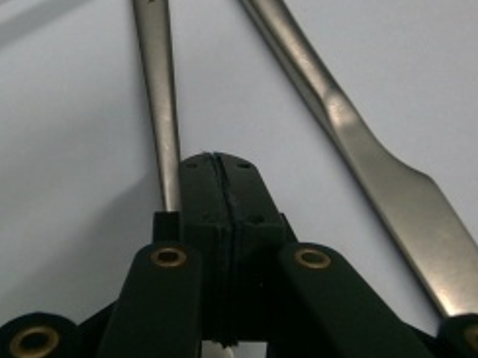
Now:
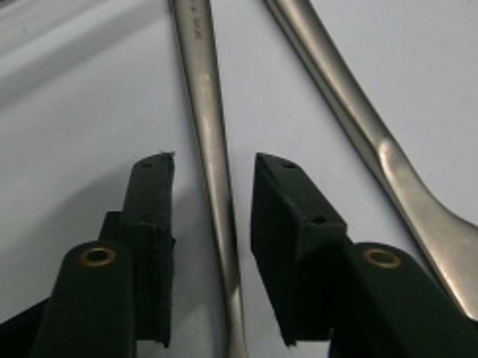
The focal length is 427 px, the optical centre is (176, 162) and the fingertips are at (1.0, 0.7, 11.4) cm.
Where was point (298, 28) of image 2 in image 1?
out of view
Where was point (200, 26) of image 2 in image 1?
out of view
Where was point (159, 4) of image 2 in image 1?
out of view
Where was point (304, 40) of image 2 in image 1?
[256, 0]
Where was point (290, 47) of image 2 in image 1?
[243, 9]
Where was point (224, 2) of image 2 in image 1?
out of view
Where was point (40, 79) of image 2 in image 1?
out of view
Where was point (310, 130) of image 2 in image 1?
[260, 87]
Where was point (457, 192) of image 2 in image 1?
[411, 145]
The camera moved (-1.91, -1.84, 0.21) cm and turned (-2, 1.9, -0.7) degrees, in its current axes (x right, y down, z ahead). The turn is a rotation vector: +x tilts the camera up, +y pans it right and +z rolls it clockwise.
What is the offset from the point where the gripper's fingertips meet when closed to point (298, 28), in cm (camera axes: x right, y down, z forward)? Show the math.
Same point in image 1: out of view, so can't triangulate
Estimated depth ≈ 14.3 cm
Right of the camera = (x − centre x) × depth ÷ focal length = (298 − 176) × 14.3 ÷ 427 = 4.1 cm
Down from the camera = (y − centre y) × depth ÷ focal length = (28 − 162) × 14.3 ÷ 427 = -4.5 cm
Offset = (right, down, depth) − fingertips = (4.1, -4.5, 14.3) − (1.0, 0.7, 11.4) = (3.1, -5.2, 2.9) cm
Would the fingertips close on that exact spot? no
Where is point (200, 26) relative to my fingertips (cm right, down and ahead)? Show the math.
Same point in image 1: out of view, so can't triangulate
Estimated depth ≈ 14.0 cm
Right of the camera = (x − centre x) × depth ÷ focal length = (200 − 176) × 14.0 ÷ 427 = 0.8 cm
Down from the camera = (y − centre y) × depth ÷ focal length = (26 − 162) × 14.0 ÷ 427 = -4.5 cm
Offset = (right, down, depth) − fingertips = (0.8, -4.5, 14.0) − (1.0, 0.7, 11.4) = (-0.2, -5.2, 2.6) cm
Would the fingertips close on that exact spot? no
